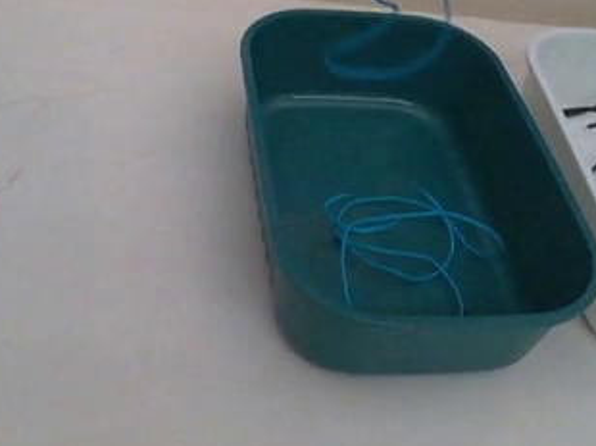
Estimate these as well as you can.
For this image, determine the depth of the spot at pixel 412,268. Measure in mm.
About 433 mm
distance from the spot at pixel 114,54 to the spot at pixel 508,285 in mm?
About 305 mm
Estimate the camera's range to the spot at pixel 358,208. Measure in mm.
About 460 mm
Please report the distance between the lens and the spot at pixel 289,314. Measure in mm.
About 357 mm
